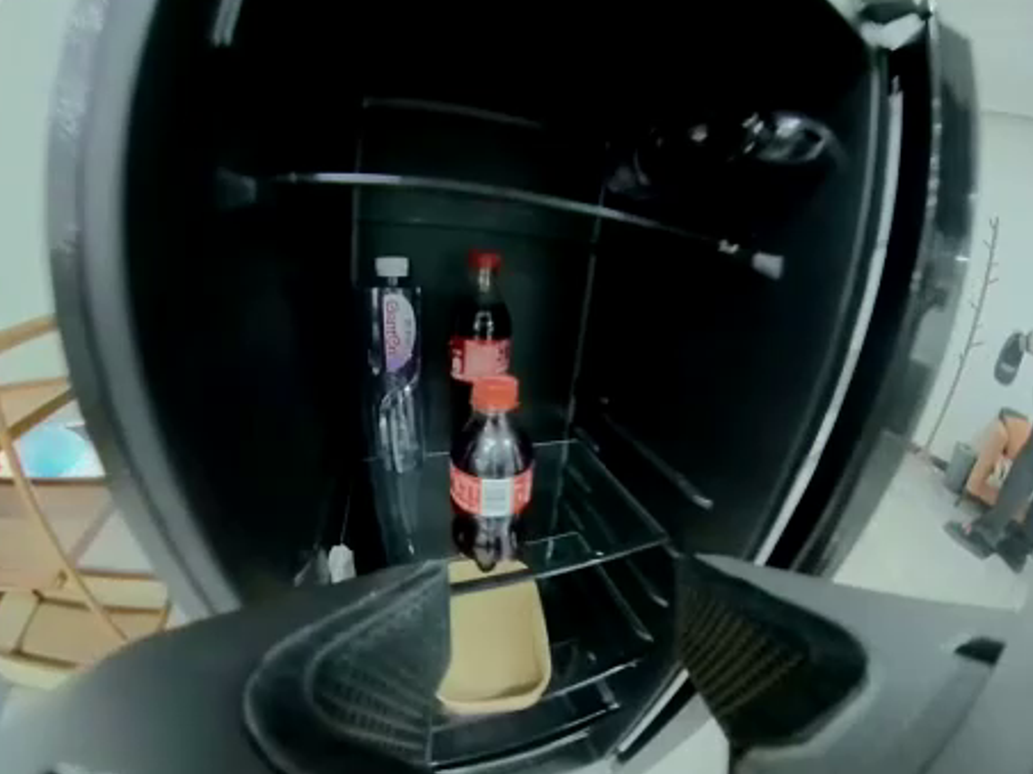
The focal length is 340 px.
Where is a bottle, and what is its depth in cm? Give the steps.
Position in the image: (490, 471)
Edges: (451, 474), (531, 474)
Span in pixels = 531 - 451 = 80 px
Physical span ≈ 5.5 cm
Distance from the camera = focal length · physical span / span in pixels = 340 · 5.5 / 80 = 23.4 cm
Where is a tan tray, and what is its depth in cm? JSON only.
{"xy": [501, 670], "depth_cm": 29.0}
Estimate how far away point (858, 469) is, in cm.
19.0
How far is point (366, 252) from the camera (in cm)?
32.0
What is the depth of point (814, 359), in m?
0.19
